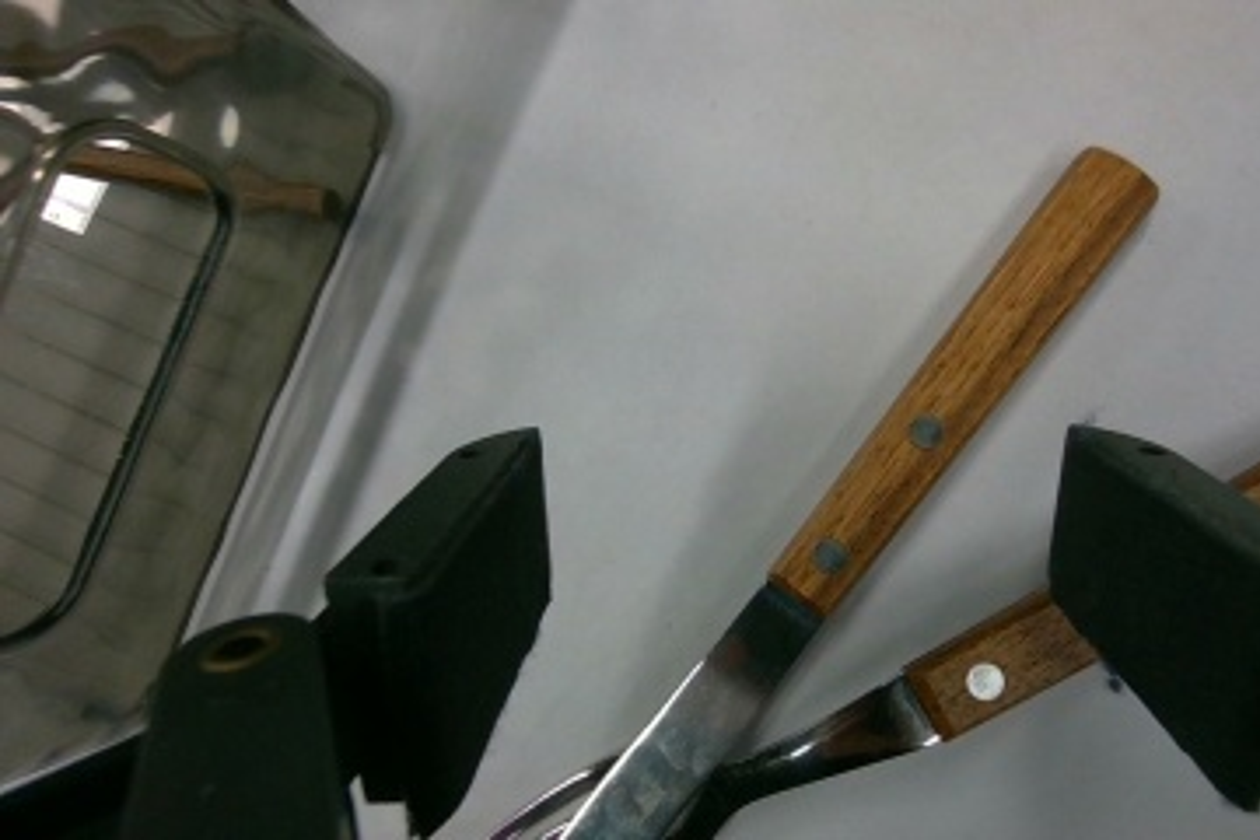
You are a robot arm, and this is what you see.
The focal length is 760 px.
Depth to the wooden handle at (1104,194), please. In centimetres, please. approx. 13.3 cm
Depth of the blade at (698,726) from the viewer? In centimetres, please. approx. 13.5 cm
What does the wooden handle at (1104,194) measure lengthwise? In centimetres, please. approx. 9.6 cm
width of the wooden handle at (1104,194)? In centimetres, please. approx. 1.4 cm
